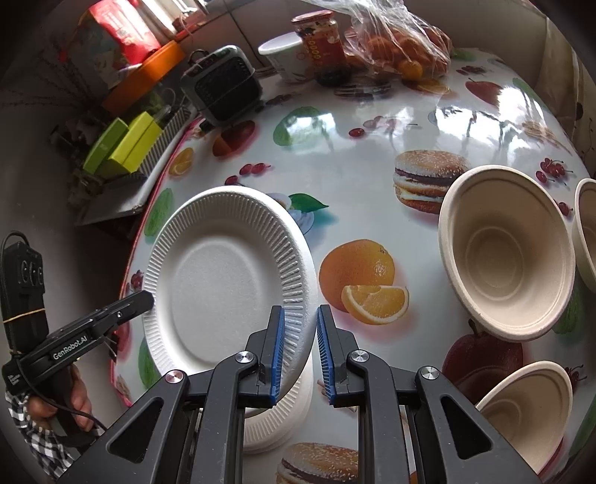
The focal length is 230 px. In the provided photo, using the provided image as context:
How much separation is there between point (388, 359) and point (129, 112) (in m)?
0.82

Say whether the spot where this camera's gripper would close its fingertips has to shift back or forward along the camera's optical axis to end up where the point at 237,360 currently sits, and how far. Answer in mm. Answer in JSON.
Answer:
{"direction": "back", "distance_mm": 52}

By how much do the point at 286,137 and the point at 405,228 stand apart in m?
0.20

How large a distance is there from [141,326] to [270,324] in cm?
28.0

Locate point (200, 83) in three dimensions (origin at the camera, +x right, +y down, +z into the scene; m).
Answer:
(-0.152, -0.265, 0.262)

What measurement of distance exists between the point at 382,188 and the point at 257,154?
0.578 ft

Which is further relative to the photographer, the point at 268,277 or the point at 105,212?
the point at 105,212

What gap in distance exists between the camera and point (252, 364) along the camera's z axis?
0.08 metres

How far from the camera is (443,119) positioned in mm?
211

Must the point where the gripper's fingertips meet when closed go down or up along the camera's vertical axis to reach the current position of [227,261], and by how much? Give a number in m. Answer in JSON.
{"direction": "up", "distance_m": 0.031}

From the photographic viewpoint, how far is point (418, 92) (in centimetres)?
24.1

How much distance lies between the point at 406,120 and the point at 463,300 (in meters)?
0.23

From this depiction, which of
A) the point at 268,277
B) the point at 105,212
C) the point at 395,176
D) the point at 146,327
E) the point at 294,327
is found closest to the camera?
the point at 294,327

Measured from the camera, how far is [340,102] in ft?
0.92

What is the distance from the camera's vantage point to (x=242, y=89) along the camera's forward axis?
310mm

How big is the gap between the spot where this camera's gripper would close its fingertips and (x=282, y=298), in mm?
15

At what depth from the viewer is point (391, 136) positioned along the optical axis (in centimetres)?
22.7

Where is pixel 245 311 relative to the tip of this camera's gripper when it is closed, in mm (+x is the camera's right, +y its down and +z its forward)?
(-36, 2, 18)

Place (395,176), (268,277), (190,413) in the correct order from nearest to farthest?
(190,413)
(268,277)
(395,176)

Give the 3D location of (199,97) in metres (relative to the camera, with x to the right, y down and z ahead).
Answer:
(-0.157, -0.250, 0.281)

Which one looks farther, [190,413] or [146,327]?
[146,327]

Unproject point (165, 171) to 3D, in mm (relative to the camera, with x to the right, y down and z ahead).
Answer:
(-268, -166, 390)

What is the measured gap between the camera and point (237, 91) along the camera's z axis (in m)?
0.31

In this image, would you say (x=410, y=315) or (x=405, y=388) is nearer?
(x=405, y=388)

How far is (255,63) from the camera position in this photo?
0.47 metres

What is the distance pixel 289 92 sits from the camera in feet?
1.11

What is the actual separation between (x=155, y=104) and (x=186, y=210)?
574mm
